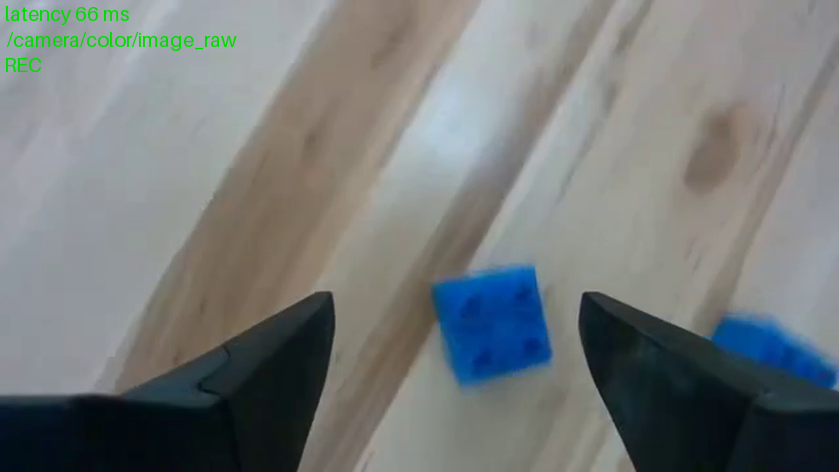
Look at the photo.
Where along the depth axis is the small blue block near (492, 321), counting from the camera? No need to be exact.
13cm
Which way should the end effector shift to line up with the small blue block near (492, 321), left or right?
Right
